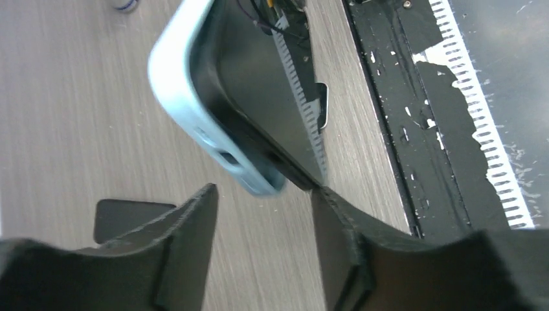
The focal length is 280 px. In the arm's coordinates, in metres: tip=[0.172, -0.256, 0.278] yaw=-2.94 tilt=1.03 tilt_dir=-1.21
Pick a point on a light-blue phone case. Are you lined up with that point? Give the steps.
Light-blue phone case: at (188, 110)
Going straight down, the gripper lands at: (268, 190)
Offset right in the picture: about -0.003 m
Offset up in the picture: about 0.022 m
Picture right, in the arm's axes = (cos(yaw), sin(yaw)) = (cos(-2.94), sin(-2.94)) = (-0.980, -0.200)
Picture up, in the arm's axes = (-sin(yaw), cos(yaw)) = (0.200, -0.980)
Move = offset right * picture right + offset up * picture up = -0.003 * (-0.980, -0.200) + 0.022 * (0.200, -0.980) = (0.007, -0.021) m
Target = tip + move = (0.172, -0.256) + (0.007, -0.021) = (0.179, -0.277) m
Length of the move = sqrt(0.007^2 + (-0.021)^2) = 0.022 m
Lined up (within 0.02 m)? 0.022 >= 0.02, so no
